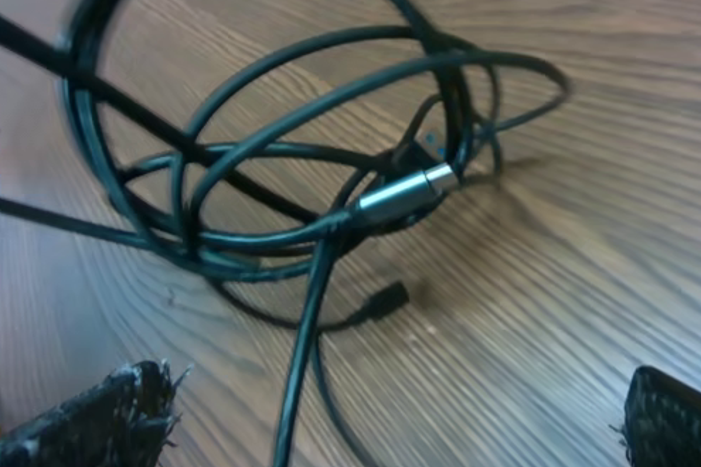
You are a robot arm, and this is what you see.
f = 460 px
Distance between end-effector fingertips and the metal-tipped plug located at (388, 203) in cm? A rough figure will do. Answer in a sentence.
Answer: Distance from the claw tips to the metal-tipped plug located at (388, 203) is estimated at 8 centimetres.
